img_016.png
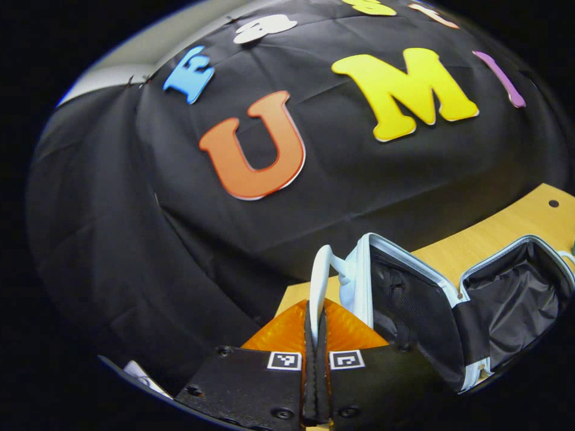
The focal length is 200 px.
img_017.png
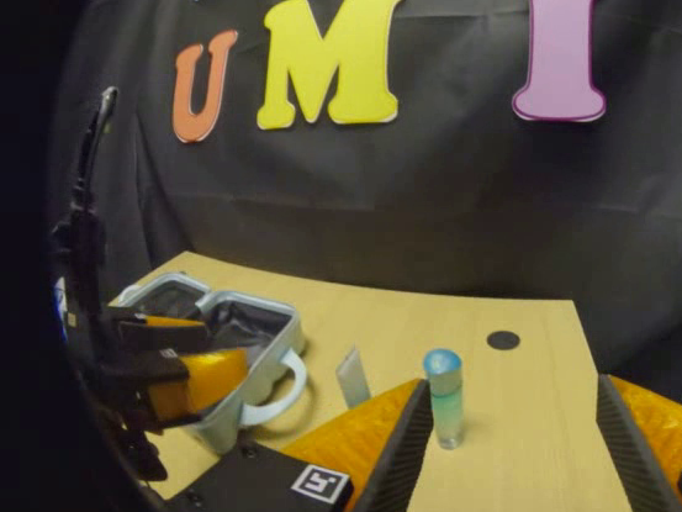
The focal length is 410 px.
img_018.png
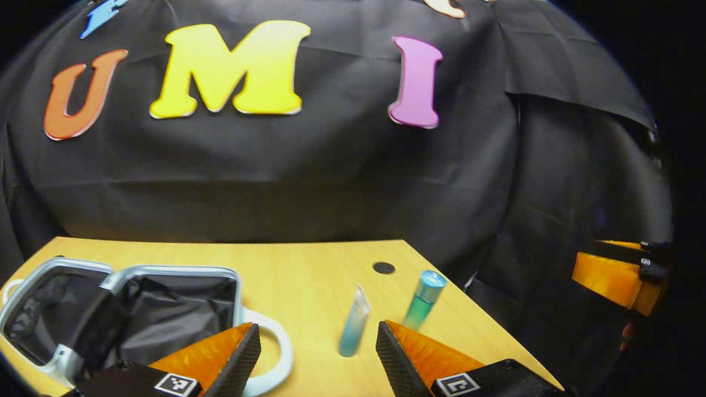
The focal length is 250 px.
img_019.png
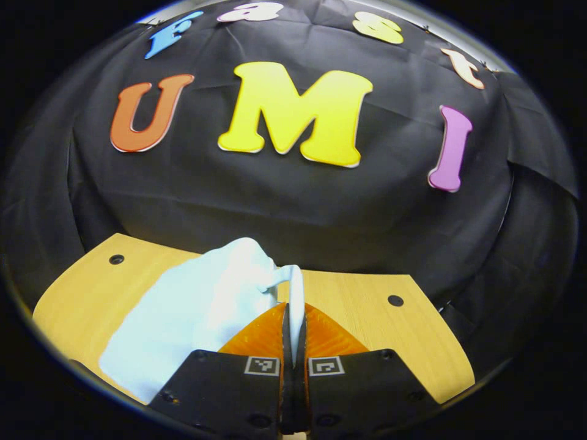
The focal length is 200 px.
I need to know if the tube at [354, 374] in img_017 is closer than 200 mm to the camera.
No

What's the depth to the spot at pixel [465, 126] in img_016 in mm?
264 mm

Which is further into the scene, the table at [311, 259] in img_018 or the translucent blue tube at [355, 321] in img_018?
The table

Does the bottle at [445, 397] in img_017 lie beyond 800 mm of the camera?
No

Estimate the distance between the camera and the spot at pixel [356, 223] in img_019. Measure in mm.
489 mm

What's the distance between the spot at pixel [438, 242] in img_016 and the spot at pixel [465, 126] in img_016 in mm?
375 mm

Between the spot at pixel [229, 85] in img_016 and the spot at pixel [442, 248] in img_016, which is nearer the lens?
The spot at pixel [442, 248] in img_016

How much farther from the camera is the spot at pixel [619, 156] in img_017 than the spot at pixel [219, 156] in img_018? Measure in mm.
145 mm

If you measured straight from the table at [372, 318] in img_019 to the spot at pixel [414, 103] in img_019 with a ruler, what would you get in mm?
653 mm

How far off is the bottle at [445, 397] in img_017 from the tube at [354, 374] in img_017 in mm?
105 mm

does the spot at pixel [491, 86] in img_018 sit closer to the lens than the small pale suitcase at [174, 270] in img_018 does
No

